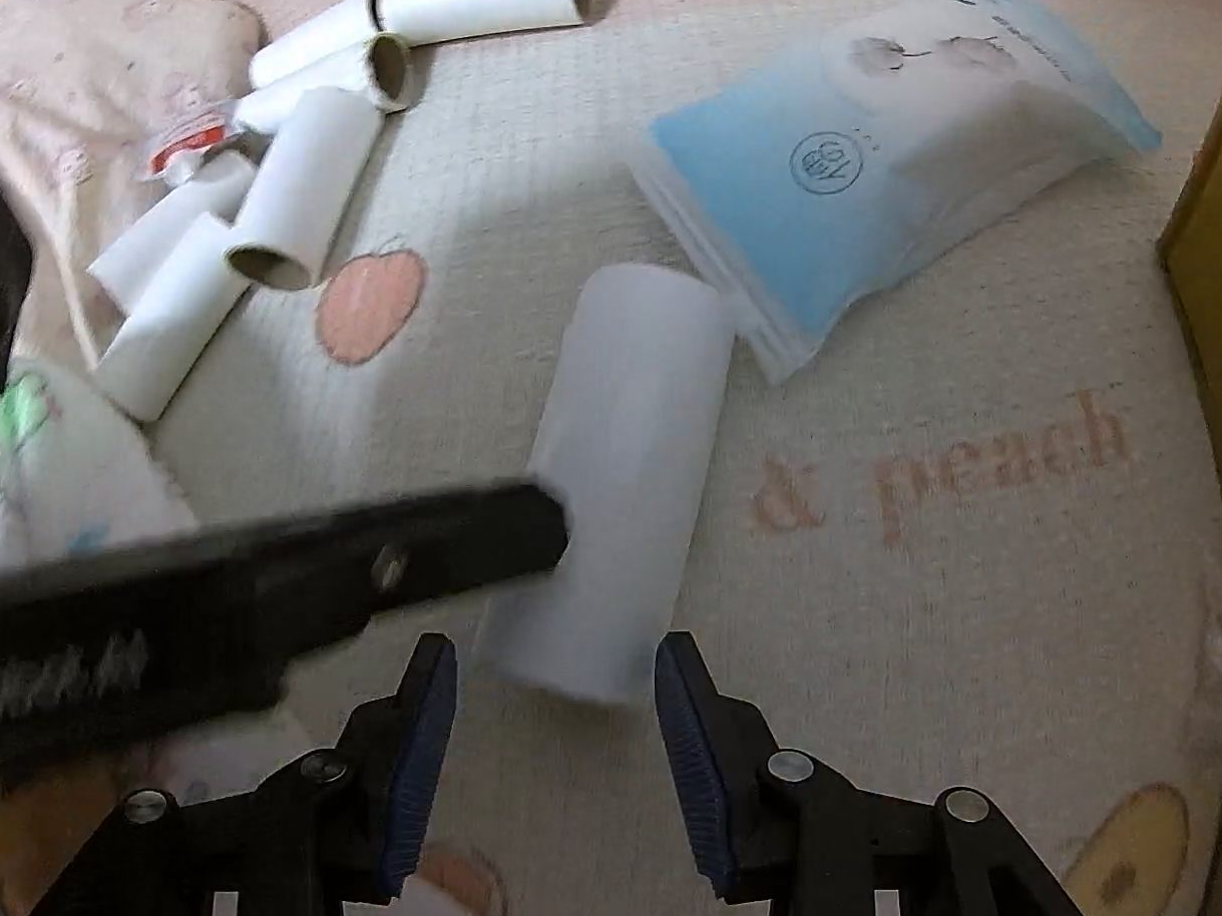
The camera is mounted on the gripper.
Would moving the roll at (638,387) leftward in the camera view bring it horizontally closer to the pale blue packet at (872,147)?
1) no
2) yes
=> 1
Cropping slivers off the image's lower edge, which object is lost sooner, the pale blue packet at (872,147) or the roll?
1) the roll
2) the pale blue packet
=> 1
Does the pale blue packet at (872,147) sit sideways between the roll and the image's right edge?
1) yes
2) no
=> 1
